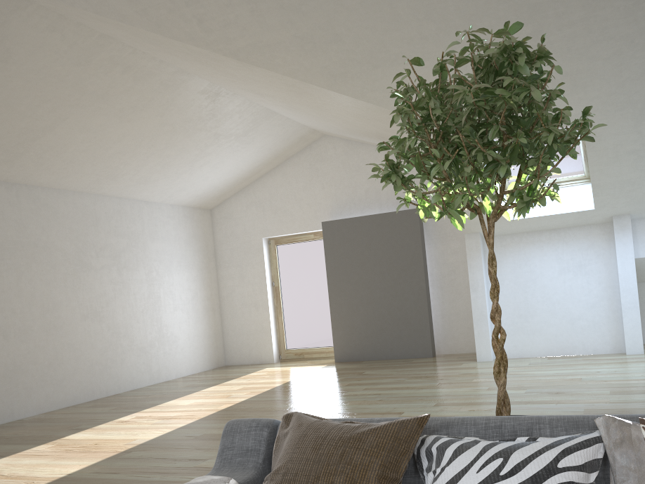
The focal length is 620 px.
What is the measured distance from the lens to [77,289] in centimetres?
834

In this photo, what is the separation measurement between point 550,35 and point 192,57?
10.5ft

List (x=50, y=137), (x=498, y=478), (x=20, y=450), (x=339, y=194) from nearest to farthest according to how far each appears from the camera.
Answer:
(x=498, y=478), (x=20, y=450), (x=50, y=137), (x=339, y=194)

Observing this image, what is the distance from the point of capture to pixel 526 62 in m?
2.02

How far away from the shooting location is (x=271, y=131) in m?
9.39

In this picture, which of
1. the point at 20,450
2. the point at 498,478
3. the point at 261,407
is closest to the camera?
the point at 498,478

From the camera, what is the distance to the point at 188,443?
5068mm

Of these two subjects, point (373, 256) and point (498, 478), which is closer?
point (498, 478)

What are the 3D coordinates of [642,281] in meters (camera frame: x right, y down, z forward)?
(4.34, 0.53, 8.17)

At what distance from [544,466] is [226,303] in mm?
9800

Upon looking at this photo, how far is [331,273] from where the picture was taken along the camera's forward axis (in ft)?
32.4

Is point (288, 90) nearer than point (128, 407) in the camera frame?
Yes

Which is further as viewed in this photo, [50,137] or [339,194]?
[339,194]

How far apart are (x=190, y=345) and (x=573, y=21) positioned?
7615 millimetres

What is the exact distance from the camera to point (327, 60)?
5.40m

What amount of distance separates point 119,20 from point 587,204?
17.9 feet

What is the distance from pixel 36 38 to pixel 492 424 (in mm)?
5439

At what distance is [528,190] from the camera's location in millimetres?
2128

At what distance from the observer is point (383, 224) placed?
9.52 m

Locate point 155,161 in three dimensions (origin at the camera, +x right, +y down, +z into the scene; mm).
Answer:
(-2252, -1085, 8727)

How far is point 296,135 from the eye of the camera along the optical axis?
9886 millimetres

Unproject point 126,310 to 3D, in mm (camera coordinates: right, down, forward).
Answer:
(-2795, 990, 9066)

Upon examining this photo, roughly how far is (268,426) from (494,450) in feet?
2.78
